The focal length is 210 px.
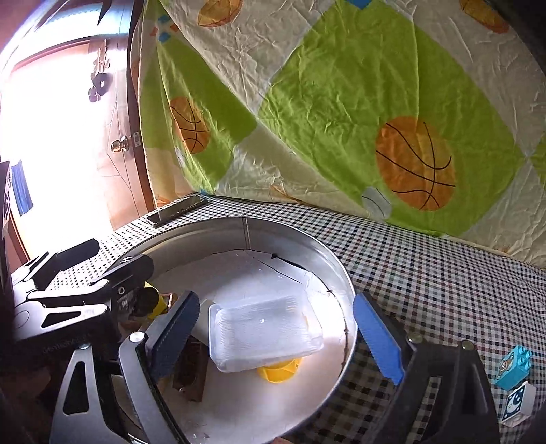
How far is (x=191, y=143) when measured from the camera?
18.63 inches

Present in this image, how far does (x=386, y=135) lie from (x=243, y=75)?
0.301 meters

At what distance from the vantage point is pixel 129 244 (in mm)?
364

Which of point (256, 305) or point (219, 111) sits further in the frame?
point (219, 111)

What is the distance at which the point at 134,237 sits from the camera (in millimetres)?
388

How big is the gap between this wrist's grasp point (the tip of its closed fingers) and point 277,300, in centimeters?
4.2

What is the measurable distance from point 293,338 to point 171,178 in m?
0.652

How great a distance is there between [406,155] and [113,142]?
2.859 ft

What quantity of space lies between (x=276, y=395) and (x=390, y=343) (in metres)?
0.120

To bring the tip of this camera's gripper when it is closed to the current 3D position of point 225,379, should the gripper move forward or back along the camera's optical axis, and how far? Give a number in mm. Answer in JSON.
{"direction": "forward", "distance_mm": 19}

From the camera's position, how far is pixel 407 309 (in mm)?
204

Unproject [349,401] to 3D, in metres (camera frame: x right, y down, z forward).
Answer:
(0.062, 0.139, 0.127)

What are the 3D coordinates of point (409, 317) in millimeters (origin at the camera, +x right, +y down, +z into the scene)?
(155, 95, 193)

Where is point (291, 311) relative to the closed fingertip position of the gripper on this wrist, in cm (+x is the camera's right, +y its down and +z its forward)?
(1.1, 2.4, 2.9)

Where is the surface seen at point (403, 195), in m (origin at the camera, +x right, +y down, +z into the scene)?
(0.230, -0.071, 0.321)

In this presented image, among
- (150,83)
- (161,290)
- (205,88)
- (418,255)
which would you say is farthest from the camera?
(150,83)

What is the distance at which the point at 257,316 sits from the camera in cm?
15.6

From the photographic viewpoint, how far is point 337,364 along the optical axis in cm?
14.7

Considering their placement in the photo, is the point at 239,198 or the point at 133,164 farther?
the point at 133,164

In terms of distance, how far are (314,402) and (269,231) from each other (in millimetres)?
204

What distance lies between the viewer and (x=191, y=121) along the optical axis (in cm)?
44.6

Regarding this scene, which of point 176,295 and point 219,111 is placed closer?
point 176,295

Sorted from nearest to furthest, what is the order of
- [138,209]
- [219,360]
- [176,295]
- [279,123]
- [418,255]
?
[219,360]
[176,295]
[418,255]
[279,123]
[138,209]

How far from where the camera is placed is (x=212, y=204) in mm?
510

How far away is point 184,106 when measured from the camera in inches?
16.95

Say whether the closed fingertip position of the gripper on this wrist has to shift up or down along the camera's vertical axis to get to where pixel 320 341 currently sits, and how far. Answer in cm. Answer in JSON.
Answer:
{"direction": "down", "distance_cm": 4.1}

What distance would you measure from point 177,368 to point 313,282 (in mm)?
173
